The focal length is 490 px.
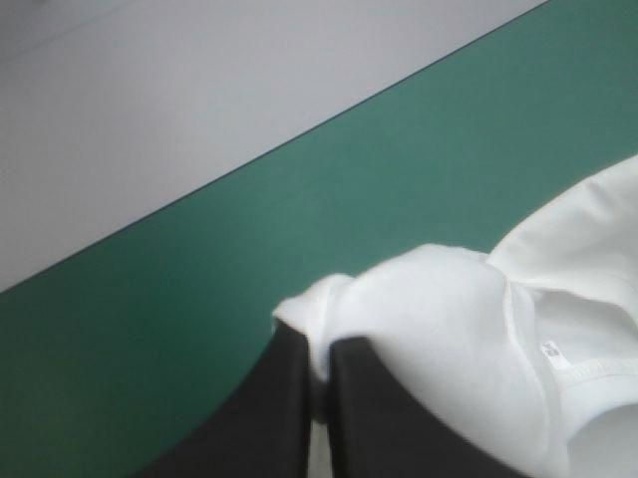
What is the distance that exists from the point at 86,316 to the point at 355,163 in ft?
0.809

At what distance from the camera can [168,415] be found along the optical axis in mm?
332

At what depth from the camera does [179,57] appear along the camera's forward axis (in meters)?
0.525

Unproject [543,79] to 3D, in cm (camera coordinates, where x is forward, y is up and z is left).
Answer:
(44.9, 12.3, -20.6)

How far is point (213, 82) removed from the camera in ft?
1.640

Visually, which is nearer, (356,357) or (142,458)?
(356,357)

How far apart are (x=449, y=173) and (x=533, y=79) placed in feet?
0.433

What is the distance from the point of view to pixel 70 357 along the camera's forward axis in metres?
0.363

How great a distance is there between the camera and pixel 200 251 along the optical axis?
1.305 feet

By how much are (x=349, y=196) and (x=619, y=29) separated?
310 mm

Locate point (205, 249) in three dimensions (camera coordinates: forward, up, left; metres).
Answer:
(0.398, -0.028, 0.088)

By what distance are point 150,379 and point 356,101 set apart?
294mm

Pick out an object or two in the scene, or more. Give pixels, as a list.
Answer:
- T-shirt (438, 329)

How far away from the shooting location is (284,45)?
51.5cm

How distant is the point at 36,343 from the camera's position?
373 millimetres

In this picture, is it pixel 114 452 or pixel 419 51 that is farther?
pixel 419 51

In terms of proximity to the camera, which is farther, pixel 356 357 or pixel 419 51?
pixel 419 51

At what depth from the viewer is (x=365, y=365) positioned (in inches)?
3.49
